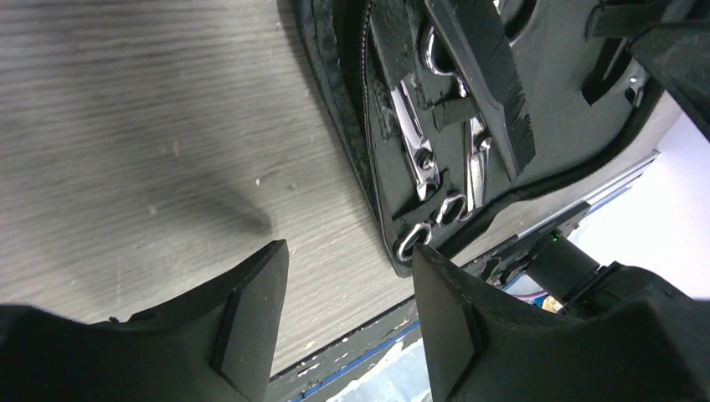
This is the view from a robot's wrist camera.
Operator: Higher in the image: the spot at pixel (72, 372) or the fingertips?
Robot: the fingertips
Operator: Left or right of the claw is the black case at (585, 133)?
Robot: right
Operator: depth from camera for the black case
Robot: roughly 23.6 cm
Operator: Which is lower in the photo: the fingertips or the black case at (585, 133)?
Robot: the fingertips
